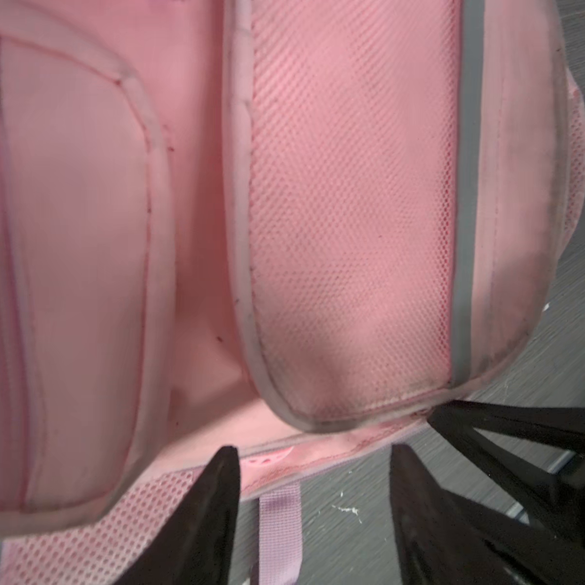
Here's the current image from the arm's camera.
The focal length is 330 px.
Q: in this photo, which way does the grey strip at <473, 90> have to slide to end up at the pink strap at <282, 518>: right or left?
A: Left.
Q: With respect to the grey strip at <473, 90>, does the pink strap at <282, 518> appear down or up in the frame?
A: Down.
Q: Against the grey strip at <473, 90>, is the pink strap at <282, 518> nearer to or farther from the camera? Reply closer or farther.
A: Farther.
